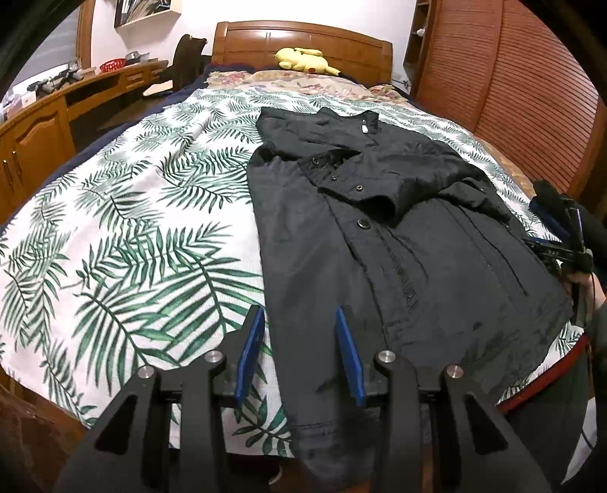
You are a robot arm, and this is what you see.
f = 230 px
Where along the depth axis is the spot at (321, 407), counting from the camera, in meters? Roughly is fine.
~0.10 m
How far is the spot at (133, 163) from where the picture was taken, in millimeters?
~316 mm
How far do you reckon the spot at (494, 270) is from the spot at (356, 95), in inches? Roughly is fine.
~49 in
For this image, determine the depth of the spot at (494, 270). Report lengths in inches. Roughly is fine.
~8 in
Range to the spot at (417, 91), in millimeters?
~1297 mm
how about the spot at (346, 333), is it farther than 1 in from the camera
yes
